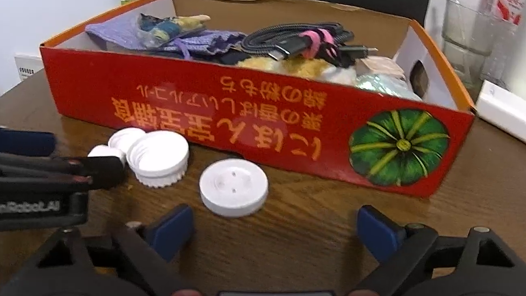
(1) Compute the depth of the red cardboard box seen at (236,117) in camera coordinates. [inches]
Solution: 7.1 in.
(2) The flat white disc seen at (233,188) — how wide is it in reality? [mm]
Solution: 41 mm.
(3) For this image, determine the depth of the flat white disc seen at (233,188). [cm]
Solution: 17.3 cm.
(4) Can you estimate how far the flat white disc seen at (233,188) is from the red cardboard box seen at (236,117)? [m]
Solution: 0.042 m.
